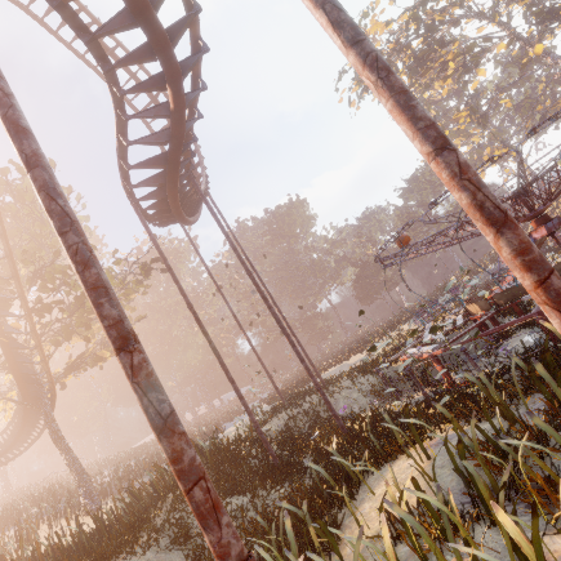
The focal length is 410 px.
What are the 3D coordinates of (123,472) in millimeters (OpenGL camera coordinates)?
(-11161, -13493, -28271)

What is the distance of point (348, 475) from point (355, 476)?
1.24 ft

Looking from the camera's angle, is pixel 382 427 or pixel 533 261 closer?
pixel 533 261

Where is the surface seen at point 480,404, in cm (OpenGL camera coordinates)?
(394, -246, -855)

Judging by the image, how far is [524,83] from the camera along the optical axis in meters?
59.7

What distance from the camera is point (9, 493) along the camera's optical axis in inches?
1692

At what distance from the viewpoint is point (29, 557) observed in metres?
10.5

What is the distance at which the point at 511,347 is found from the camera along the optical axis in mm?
11189

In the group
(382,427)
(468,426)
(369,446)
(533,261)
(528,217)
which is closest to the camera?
(533,261)

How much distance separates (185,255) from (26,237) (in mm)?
54871

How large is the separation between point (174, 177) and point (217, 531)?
10.4 m

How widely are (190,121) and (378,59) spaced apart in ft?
30.3

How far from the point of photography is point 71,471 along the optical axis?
20321 millimetres

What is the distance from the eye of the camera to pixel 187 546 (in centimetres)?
897

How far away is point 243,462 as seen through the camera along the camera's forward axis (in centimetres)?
1205

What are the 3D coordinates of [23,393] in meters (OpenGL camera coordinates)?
(-13.25, -5.82, -20.28)

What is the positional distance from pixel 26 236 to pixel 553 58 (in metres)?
45.1

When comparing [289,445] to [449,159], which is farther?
[289,445]

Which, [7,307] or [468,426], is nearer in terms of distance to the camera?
[468,426]

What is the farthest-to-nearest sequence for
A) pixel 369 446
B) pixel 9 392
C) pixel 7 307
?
pixel 9 392 > pixel 7 307 > pixel 369 446

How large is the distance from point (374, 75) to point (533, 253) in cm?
130

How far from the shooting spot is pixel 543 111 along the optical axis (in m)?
43.4

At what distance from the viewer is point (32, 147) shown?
8.48 feet
